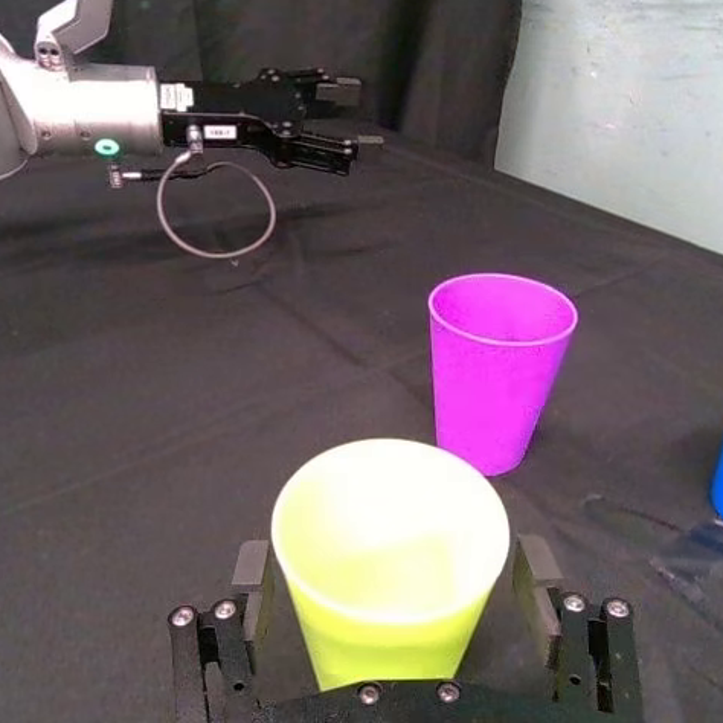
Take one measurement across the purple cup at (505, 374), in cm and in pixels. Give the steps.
True span ≈ 5.5 cm
Edges: (431, 346), (549, 392)
Span in pixels = √((549 − 431)² + (392 − 346)²) = 127 px
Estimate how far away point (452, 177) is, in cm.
66.6
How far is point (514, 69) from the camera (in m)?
0.961
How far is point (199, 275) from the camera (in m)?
0.467
